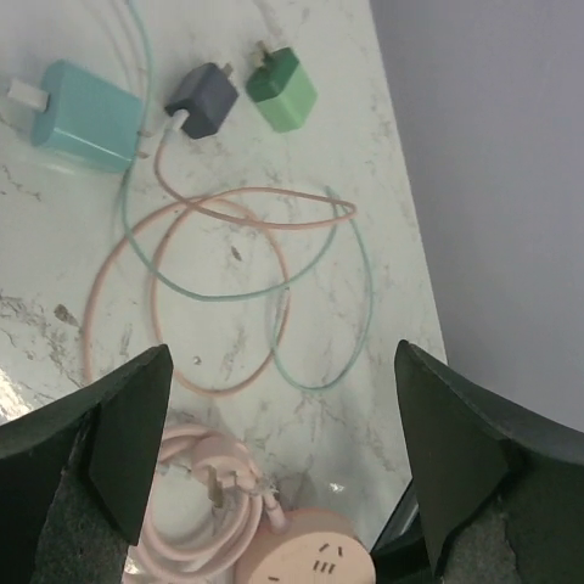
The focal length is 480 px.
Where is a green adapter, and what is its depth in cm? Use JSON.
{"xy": [281, 90], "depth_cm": 33.6}
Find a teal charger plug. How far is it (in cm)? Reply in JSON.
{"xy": [89, 122], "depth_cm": 23.1}
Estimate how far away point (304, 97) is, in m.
0.356
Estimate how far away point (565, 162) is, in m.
0.501
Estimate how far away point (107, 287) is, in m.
0.270
